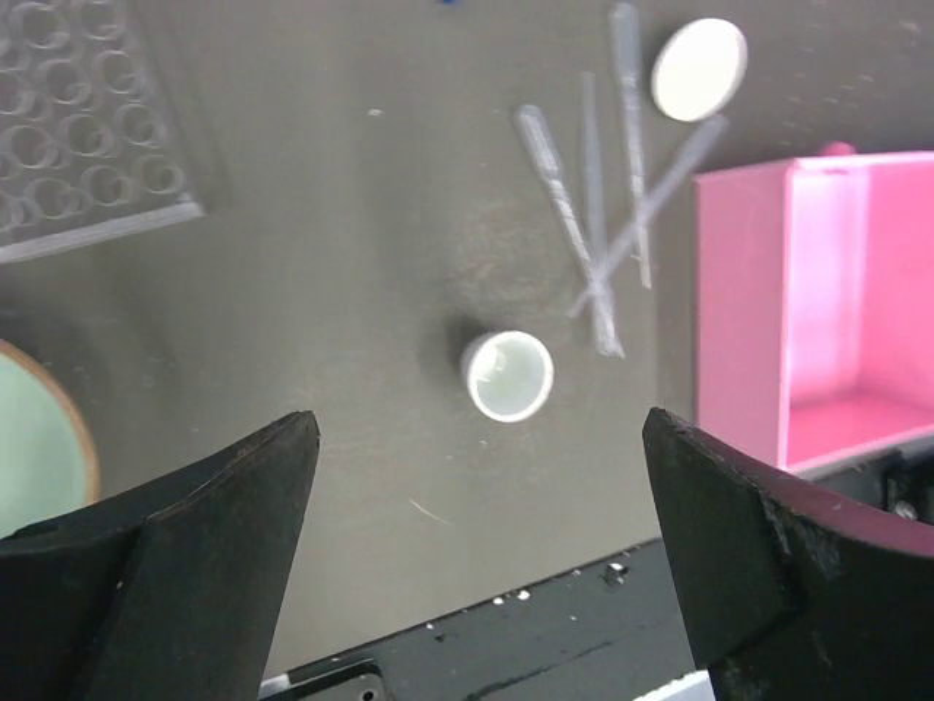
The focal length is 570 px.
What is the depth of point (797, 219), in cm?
37.4
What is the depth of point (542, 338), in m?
0.330
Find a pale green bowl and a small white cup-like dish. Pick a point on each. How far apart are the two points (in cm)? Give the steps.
Pale green bowl: at (50, 478), depth ≈ 23.2 cm
Small white cup-like dish: at (507, 368), depth ≈ 30.9 cm
Offset in the image plane ≈ 19.7 cm
Depth offset = 30.9 − 23.2 = 7.7 cm
Straight-line distance = √(offset in the image plane² + depth offset²) = √(19.7² + 7.7²) = 21.2 cm
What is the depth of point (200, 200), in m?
0.257
